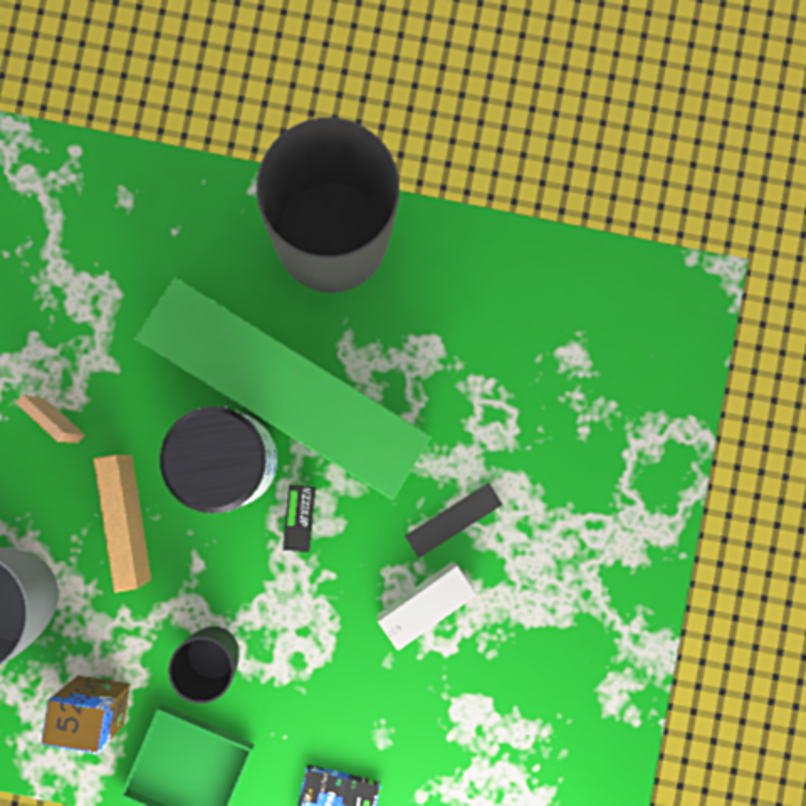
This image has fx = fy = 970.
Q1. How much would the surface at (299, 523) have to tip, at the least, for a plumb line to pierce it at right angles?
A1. 0°.

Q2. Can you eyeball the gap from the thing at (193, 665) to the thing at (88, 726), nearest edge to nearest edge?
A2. 4.6 centimeters.

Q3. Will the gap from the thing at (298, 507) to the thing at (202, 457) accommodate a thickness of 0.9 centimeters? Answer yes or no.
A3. Yes.

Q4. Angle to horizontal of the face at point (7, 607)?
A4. 0°.

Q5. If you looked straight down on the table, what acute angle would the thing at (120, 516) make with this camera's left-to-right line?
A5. 80°.

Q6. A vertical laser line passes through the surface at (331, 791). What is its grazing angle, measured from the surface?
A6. 90°.

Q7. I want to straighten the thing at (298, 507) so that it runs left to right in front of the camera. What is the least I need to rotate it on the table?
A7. 85°.

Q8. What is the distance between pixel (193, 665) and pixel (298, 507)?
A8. 15.0 centimeters.

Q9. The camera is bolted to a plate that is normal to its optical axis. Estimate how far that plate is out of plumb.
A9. 85°.

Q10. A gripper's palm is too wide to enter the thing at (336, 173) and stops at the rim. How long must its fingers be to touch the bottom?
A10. 14.1 centimeters.

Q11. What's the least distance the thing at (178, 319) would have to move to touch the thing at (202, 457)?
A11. 0.4 centimeters.

